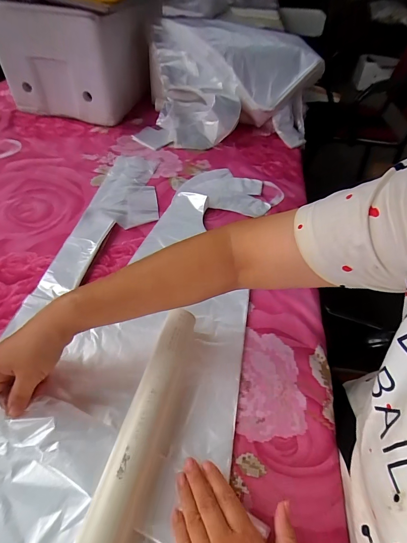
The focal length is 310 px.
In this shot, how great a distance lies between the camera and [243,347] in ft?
1.365

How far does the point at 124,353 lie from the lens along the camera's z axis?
0.400 m

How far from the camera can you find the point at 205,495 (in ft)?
0.926

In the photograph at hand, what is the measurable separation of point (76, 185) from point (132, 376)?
0.426m

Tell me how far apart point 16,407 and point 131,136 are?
65.0 cm

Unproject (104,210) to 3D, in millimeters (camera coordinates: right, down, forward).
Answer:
(-177, -109, 556)

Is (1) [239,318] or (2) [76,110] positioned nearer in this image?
(1) [239,318]

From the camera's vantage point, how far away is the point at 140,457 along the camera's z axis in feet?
0.954

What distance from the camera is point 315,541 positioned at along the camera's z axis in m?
0.291

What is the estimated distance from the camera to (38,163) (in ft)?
2.153

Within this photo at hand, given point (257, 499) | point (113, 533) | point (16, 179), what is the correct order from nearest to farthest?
point (113, 533) < point (257, 499) < point (16, 179)

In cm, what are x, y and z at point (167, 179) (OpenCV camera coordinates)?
(-7.7, -19.7, 66.8)

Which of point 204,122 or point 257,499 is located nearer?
point 257,499

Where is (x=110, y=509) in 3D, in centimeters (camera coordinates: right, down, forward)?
(-7.9, 20.2, 26.3)

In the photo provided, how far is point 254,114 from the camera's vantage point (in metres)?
0.807

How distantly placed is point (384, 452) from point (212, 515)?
15.5 cm

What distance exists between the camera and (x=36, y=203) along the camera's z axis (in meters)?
0.582

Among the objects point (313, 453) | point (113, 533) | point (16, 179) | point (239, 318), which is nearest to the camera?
point (113, 533)

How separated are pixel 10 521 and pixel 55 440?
0.069 m

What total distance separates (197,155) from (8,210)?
0.416m

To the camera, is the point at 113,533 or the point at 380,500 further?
the point at 113,533

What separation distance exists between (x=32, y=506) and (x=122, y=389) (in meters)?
0.128

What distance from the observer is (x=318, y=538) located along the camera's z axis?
0.293 metres
